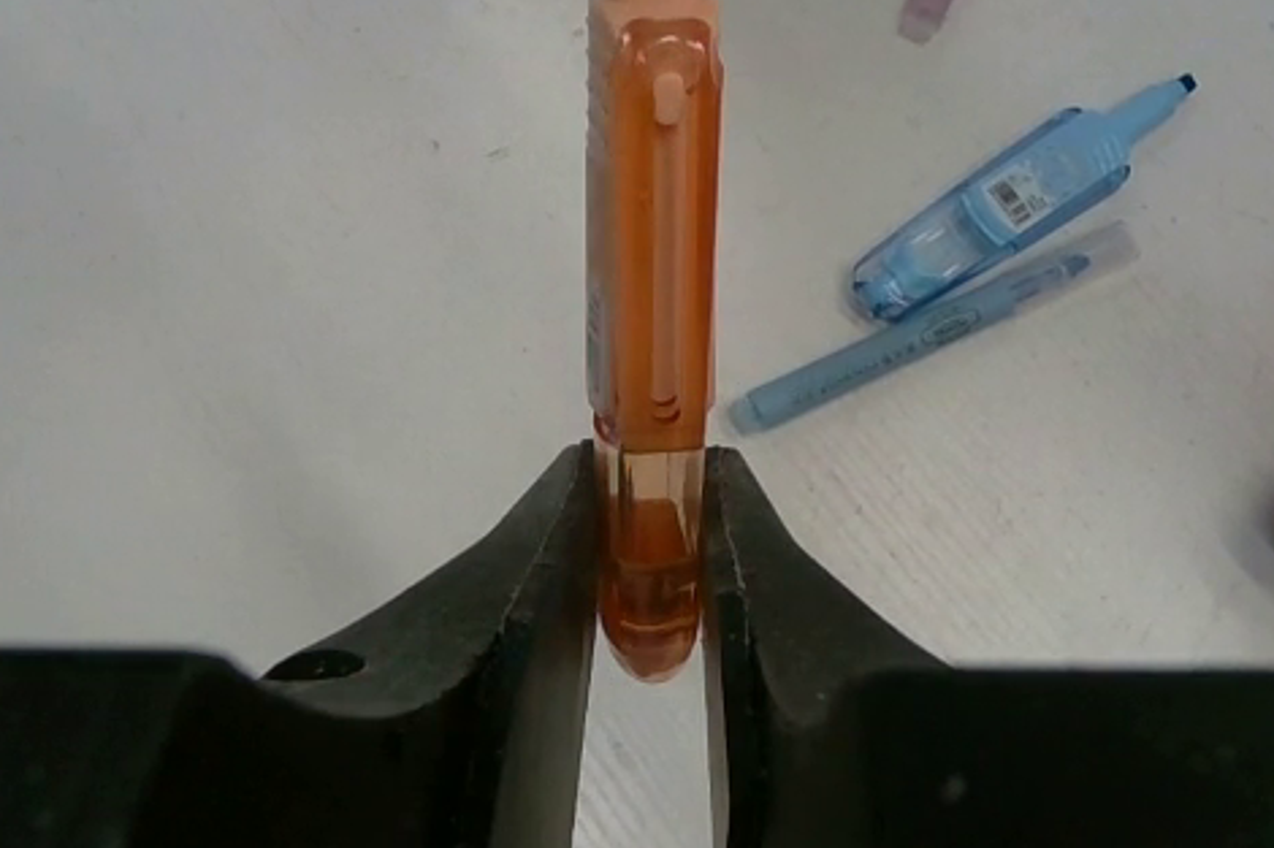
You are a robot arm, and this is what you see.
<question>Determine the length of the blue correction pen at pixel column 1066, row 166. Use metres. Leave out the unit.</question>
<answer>0.12</answer>
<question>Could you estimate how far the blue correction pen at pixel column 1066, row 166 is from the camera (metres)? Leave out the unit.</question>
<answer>0.29</answer>
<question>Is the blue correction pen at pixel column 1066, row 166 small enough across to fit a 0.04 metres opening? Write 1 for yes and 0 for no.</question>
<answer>1</answer>
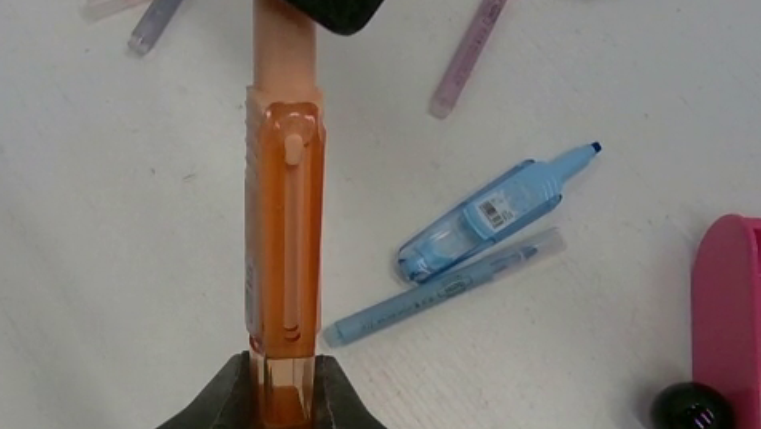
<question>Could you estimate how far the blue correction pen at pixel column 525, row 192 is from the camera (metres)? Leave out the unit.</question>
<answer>0.29</answer>
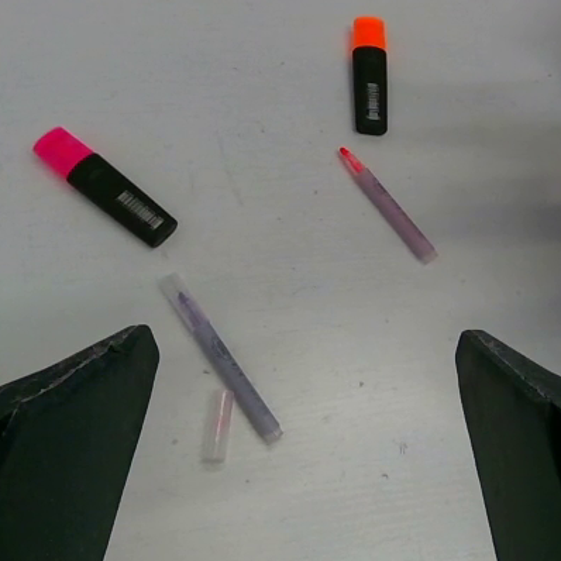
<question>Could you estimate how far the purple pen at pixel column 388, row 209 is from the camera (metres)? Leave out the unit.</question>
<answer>0.39</answer>
